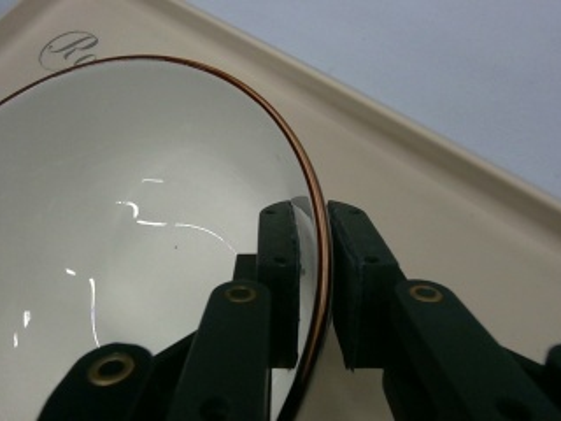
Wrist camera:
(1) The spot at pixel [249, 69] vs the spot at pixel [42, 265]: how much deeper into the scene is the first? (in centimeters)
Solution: 3.7 cm.
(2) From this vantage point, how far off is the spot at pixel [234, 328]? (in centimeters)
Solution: 6.0 cm.
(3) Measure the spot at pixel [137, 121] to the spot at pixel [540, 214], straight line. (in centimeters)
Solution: 13.5 cm.
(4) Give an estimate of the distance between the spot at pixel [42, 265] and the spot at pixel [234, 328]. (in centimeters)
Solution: 10.4 cm.
